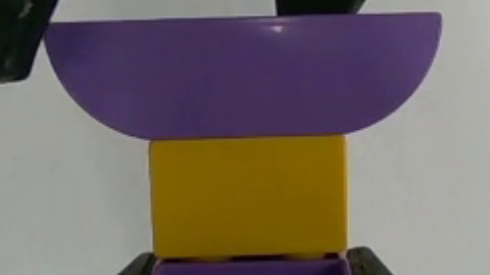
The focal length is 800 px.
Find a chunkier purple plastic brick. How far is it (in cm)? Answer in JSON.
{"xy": [235, 75], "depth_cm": 12.8}
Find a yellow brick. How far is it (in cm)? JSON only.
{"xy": [250, 195], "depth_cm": 13.1}
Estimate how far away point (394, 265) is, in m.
0.497
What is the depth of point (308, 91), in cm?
12.9
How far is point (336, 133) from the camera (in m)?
0.130
